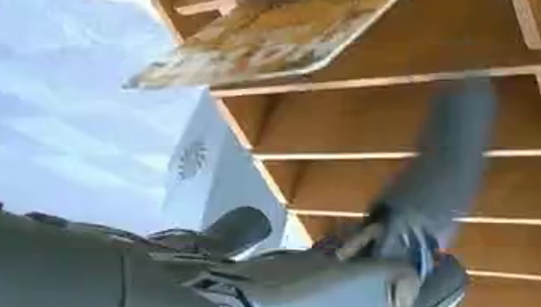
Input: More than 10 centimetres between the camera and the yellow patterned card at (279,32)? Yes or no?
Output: yes
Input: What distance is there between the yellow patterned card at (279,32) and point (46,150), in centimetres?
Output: About 382.3 centimetres apart.
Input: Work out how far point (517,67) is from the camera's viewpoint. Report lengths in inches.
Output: Its depth is about 6.0 inches.
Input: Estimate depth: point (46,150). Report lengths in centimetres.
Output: Close to 378.6 centimetres.
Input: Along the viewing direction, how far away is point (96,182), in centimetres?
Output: Depth: 418.2 centimetres.
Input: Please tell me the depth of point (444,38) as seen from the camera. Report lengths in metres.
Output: 0.168 metres or so.
